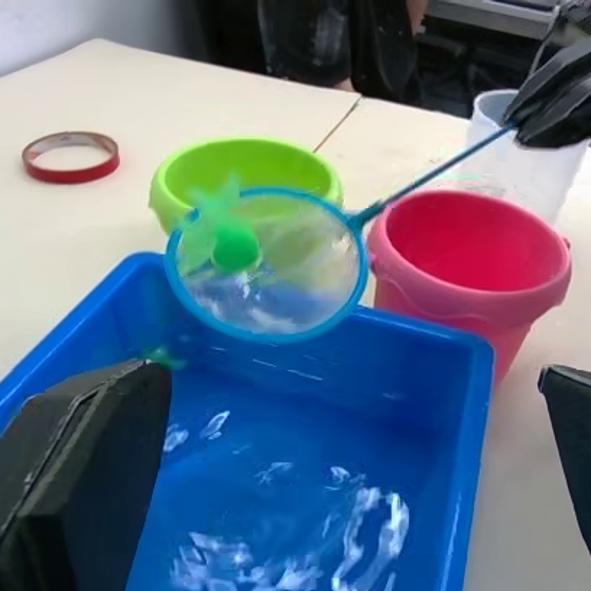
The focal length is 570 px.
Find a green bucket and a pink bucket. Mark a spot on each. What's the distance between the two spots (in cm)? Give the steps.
Green bucket: pixel (253, 162), depth ~ 40.8 cm
Pink bucket: pixel (466, 260), depth ~ 37.0 cm
Gap across the image ~ 16.3 cm
Depth gap = 40.8 - 37.0 = 3.8 cm
Distance = sqrt(gap across the image**2 + depth gap**2) = sqrt(16.3**2 + 3.8**2) = 16.7 cm
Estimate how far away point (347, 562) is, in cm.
25.6
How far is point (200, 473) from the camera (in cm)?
28.4
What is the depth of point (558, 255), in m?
0.309
